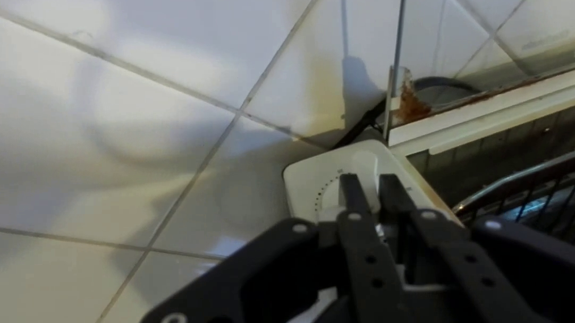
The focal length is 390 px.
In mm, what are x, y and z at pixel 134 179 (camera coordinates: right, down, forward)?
(-83, 10, 216)

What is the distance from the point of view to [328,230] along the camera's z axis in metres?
0.130

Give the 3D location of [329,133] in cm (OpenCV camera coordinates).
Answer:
(2.6, -1.7, 24.1)

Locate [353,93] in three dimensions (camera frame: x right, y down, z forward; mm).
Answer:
(39, -40, 226)

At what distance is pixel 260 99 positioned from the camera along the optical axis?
20.9 centimetres

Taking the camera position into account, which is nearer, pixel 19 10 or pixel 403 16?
pixel 19 10

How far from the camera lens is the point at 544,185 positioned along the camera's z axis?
323mm

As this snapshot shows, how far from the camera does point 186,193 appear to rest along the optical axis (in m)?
0.234

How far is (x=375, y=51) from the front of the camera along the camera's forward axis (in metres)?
0.211

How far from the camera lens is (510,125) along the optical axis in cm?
25.0

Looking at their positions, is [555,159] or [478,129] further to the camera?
[555,159]

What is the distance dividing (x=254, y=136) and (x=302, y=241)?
11.8 cm

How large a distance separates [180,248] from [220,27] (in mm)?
152

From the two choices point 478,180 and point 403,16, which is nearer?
point 403,16

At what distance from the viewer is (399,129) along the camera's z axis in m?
0.219

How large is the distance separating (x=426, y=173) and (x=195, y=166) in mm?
148

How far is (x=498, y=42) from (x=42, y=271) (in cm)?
30.8

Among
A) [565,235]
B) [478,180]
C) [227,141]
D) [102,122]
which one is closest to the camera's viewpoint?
[102,122]

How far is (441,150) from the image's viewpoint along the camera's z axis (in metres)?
0.242

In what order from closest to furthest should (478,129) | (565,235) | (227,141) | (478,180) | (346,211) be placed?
(346,211) → (227,141) → (478,129) → (478,180) → (565,235)

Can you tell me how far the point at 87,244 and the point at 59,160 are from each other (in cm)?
6.4

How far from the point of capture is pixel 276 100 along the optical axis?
21.2cm

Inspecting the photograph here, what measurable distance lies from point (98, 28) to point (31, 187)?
0.092 m
